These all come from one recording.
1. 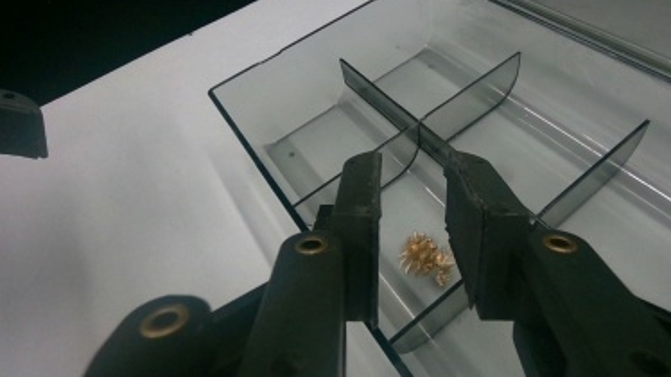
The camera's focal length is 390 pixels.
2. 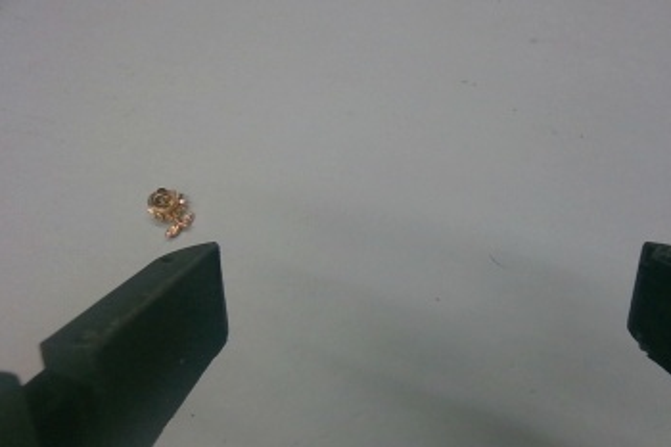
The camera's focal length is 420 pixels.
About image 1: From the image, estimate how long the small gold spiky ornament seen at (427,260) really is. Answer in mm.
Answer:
Best guess, 20 millimeters.
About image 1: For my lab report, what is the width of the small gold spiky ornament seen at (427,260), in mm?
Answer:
Just about 12 millimeters.
